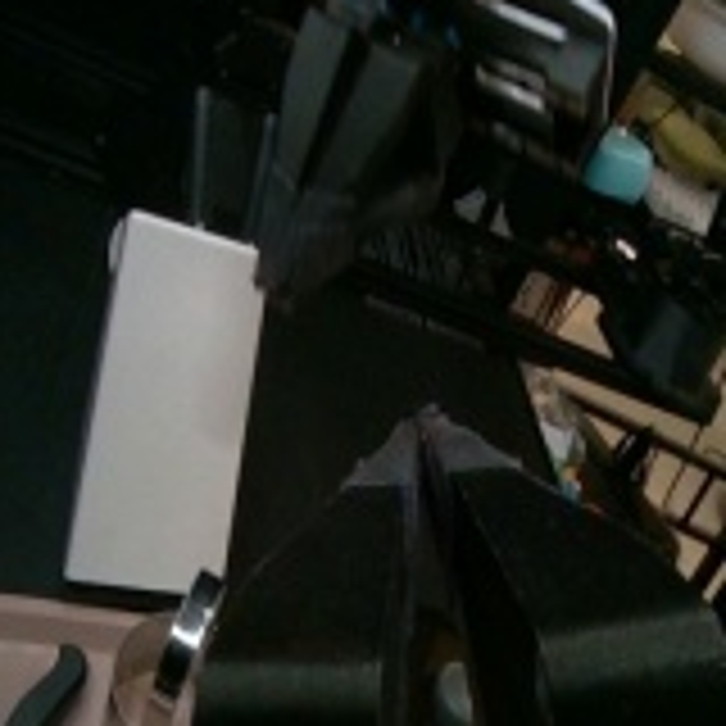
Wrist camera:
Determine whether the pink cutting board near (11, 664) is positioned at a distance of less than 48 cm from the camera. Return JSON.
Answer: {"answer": true}
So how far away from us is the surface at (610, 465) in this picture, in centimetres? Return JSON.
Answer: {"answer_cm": 96}
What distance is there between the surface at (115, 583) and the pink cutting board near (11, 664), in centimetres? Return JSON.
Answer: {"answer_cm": 5}
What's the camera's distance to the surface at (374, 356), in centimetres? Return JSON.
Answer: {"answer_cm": 60}
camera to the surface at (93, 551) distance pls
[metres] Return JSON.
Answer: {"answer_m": 0.36}
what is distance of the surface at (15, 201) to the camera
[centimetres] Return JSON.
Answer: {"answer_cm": 53}
